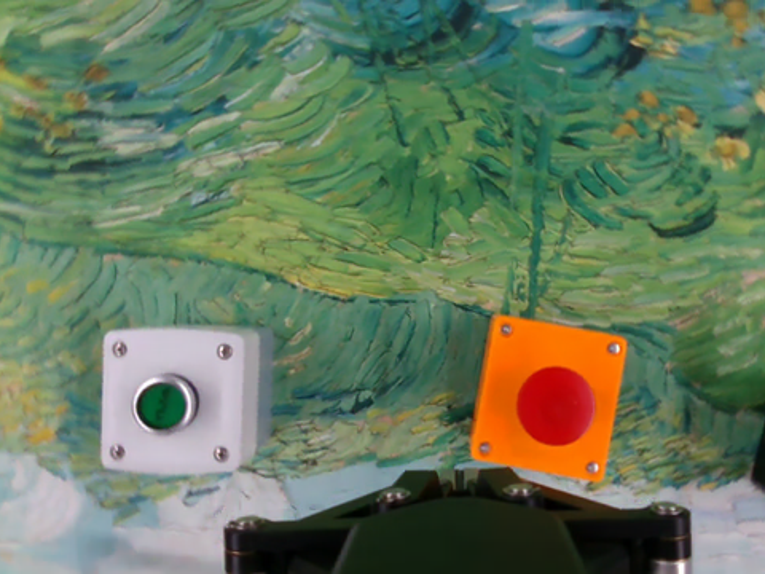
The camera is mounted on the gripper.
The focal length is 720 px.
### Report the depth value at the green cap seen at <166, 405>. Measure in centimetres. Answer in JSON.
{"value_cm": 36.0}

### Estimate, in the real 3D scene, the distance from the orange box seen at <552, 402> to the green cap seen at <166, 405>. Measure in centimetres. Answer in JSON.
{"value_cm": 19.3}

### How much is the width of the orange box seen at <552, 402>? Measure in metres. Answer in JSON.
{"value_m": 0.073}

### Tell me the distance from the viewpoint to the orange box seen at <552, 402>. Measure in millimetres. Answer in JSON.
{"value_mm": 362}

